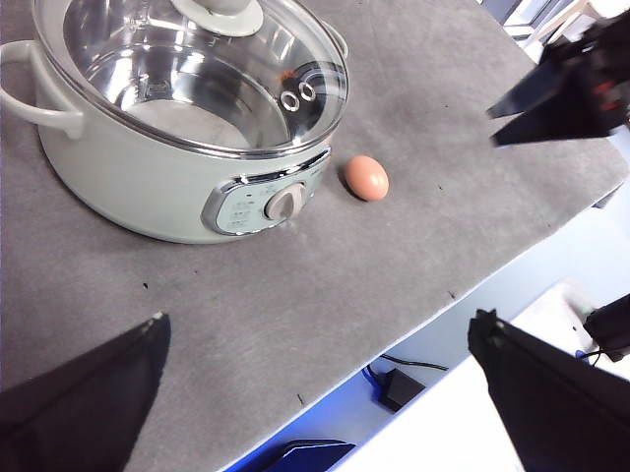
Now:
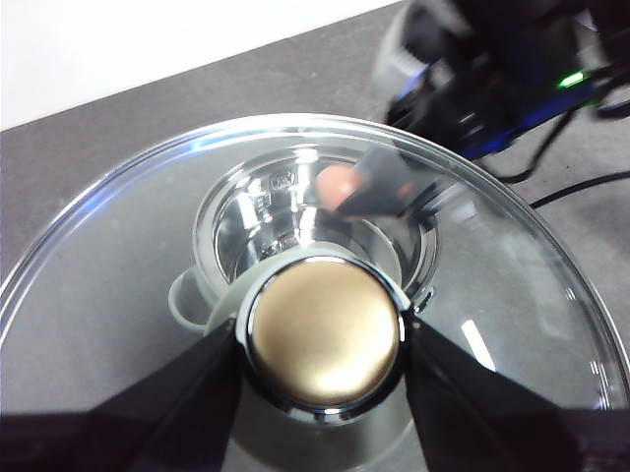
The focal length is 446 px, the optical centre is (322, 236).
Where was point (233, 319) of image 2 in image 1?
moved
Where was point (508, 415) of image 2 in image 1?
on the gripper
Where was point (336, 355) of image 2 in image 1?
out of view
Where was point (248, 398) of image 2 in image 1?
moved
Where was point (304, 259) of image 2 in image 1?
out of view
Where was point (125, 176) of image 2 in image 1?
out of view
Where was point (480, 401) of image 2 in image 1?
on the gripper
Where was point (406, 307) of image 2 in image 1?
moved
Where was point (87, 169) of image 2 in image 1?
out of view
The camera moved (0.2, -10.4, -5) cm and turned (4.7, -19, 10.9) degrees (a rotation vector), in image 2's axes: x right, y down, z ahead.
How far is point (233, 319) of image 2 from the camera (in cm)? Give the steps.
Same point in image 1: it moved, so can't triangulate
Depth ≈ 12.3 cm
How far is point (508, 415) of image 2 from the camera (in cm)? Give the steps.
Same point in image 1: it moves with the camera, so can't triangulate
Depth ≈ 7.4 cm
